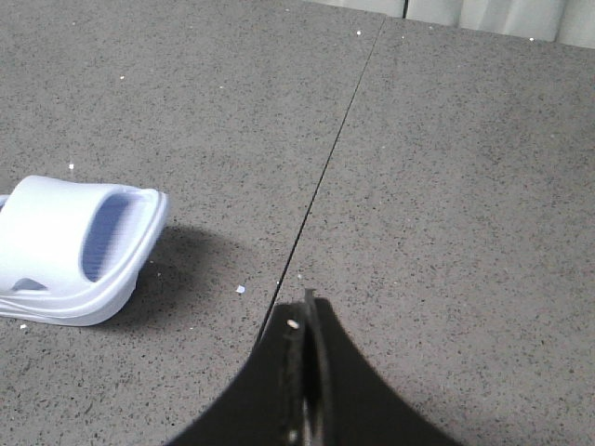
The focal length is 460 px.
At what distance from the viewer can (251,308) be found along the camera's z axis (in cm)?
39.0

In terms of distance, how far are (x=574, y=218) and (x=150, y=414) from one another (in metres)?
0.41

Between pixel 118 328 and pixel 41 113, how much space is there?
29.9 centimetres

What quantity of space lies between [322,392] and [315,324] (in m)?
0.02

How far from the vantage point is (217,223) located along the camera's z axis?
44.0 cm

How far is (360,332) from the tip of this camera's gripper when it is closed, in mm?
272

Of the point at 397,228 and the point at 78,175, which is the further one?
the point at 78,175

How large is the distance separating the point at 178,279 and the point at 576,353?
0.33 metres

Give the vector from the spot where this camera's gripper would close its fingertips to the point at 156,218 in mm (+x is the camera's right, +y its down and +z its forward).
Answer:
(-103, -27, 215)

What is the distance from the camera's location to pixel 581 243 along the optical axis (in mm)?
416

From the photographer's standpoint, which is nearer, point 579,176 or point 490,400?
point 490,400

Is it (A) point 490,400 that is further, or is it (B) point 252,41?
(B) point 252,41

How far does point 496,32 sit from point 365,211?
33.7 centimetres

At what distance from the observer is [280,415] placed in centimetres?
6.8

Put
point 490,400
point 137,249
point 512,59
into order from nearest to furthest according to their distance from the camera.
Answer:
point 137,249 → point 490,400 → point 512,59

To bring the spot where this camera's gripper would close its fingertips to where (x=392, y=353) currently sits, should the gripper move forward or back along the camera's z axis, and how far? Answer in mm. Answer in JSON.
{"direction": "forward", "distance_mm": 249}

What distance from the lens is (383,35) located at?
60.1 centimetres

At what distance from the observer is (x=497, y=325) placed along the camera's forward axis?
1.234ft

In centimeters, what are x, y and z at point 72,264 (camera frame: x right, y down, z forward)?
(-15.1, 3.5, 31.3)

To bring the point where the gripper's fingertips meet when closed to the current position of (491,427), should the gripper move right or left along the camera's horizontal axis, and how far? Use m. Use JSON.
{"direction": "right", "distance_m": 0.139}

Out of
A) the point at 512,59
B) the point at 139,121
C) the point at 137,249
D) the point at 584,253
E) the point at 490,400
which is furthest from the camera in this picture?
the point at 512,59

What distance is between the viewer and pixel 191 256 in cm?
42.1

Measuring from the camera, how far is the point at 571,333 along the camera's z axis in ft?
1.22

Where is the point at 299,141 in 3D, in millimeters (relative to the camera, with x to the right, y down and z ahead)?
(6, -77, 499)

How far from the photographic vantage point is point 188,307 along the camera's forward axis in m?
0.39

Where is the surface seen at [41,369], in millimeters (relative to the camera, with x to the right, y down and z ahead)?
(-202, 125, 369)

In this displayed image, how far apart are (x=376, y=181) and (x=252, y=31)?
0.30 meters
